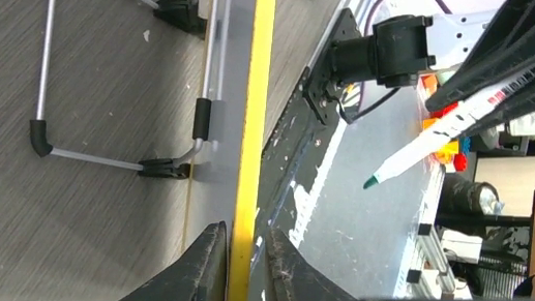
Query: right shift needed to reach the white marker at (x=486, y=99)? Format: JSON
Result: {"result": true}
Query: How far is it, along the gripper's heading, from the fingertips to the white marker at (x=486, y=99), in cm? A rough figure will do. Format: JSON
Result: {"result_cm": 7}
